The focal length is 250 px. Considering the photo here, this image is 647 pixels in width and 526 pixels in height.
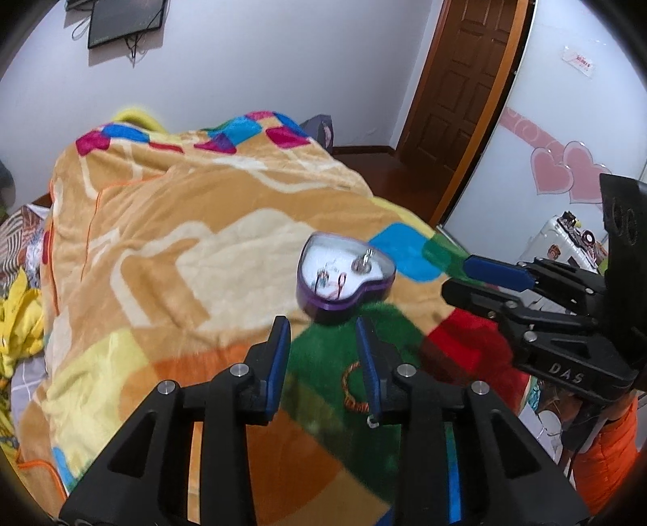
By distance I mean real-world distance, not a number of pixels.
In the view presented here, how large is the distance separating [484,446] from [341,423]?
144 mm

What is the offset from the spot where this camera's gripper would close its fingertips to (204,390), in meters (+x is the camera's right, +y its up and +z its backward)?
(-0.041, -0.010, 0.059)

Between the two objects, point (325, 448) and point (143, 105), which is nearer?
point (325, 448)

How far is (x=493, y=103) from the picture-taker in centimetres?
72.8

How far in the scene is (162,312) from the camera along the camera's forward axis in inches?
7.76

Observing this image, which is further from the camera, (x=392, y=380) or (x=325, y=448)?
(x=325, y=448)

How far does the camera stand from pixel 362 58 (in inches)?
50.72

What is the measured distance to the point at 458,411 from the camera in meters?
0.063

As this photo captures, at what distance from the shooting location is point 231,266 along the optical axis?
258 millimetres

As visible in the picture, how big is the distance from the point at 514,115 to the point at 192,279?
126.4 centimetres

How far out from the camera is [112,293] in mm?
191

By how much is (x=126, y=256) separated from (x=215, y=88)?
1284 mm

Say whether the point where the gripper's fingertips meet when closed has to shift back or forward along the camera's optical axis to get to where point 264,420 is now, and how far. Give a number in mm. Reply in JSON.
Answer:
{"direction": "back", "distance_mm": 65}

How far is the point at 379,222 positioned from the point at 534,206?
3.173 ft

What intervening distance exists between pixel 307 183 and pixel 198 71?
117.3 cm

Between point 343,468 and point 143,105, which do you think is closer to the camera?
point 343,468

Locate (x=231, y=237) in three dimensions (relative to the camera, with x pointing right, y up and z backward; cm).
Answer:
(-11.1, 2.9, -28.4)

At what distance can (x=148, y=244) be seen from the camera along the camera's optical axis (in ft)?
0.805

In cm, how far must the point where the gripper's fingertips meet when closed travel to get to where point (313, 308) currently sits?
8.6

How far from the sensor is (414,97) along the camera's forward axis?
1673 millimetres

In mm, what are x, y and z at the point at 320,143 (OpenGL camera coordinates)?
(-20, 703, -1374)

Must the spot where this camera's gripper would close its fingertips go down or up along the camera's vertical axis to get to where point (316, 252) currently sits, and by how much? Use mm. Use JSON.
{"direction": "up", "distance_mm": 44}

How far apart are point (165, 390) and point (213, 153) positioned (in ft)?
2.149

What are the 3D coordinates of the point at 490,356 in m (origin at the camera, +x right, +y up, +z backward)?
(0.182, -0.105, -0.214)

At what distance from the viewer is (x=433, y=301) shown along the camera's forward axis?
24.9cm

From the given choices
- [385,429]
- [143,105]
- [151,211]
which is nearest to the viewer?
[385,429]

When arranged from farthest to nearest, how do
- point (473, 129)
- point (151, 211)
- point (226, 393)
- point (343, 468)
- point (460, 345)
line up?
point (473, 129) → point (151, 211) → point (460, 345) → point (343, 468) → point (226, 393)
